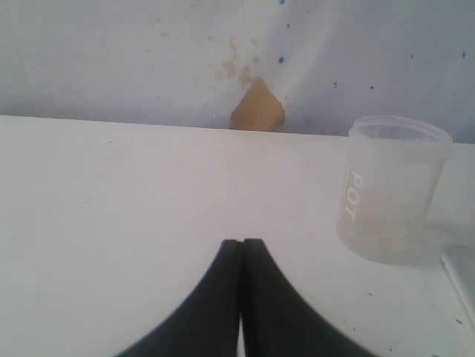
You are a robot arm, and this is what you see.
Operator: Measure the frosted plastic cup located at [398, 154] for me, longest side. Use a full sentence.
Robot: The true length of the frosted plastic cup located at [398, 154], not its pixel size, is 15.1 centimetres.
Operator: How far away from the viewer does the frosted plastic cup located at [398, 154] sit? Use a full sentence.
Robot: The camera is separated from the frosted plastic cup located at [398, 154] by 33.9 centimetres.
